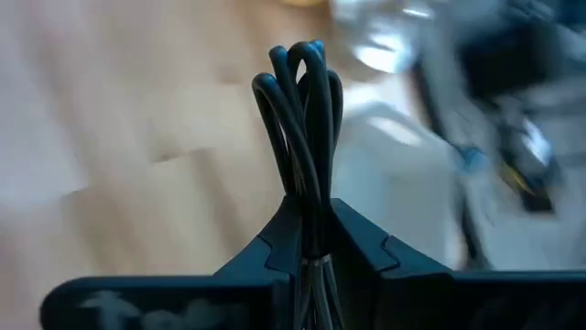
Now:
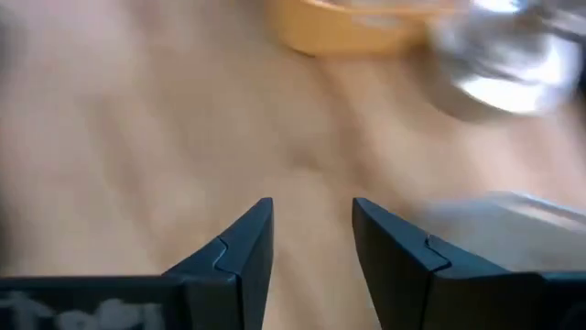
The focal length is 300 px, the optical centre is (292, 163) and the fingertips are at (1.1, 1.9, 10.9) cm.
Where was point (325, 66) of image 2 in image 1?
[251, 4]
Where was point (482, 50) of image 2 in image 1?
[365, 23]
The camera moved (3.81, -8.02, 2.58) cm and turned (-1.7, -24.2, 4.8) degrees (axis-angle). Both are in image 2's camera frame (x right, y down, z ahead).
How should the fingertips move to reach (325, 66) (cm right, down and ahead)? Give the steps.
Same point in image 1: (251, 4)
Lens distortion: small
With the camera's turn undone = (251, 4) rotated by (1.7, 24.2, -4.8) degrees = (366, -13)
Shift in y = -13 - 66 = -79 px
Pixels from centre = -13 - 163 = -176 px
Depth = (focal length · move down - pixels from centre · move ahead) / shift = (300 · (-8.02) - (-176) · 2.58) / (-79) = (-2406 - (-454.08)) / (-79) = -1951.92 / (-79) = 24.7 cm
Right of the camera = (x - centre x) · depth / focal length = (325 - 292) · 24.7 / 300 = 2.7 cm
Down from the camera = (y - centre y) · depth / focal length = (66 - 163) · 24.7 / 300 = -8.0 cm
Offset = (right, down, depth) - fingertips = (2.7, -8.0, 24.7) - (1.1, 1.9, 10.9) = (1.6, -9.9, 13.8) cm
Between the fingers? no
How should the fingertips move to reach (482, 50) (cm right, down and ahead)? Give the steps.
Same point in image 1: (365, 23)
Lens distortion: small
With the camera's turn undone = (365, 23) rotated by (1.7, 24.2, -4.8) degrees = (511, -34)
Shift in y = -34 - 50 = -84 px
Pixels from centre = -34 - 163 = -197 px
Depth = (focal length · move down - pixels from centre · move ahead) / shift = (300 · (-8.02) - (-197) · 2.58) / (-84) = (-2406 - (-508.26)) / (-84) = -1897.74 / (-84) = 22.6 cm
Right of the camera ≈ 14.5 cm
Down from the camera ≈ -8.6 cm
Offset = (right, down, depth) - fingertips = (14.5, -8.6, 22.6) - (1.1, 1.9, 10.9) = (13.4, -10.5, 11.7) cm
Between the fingers? no
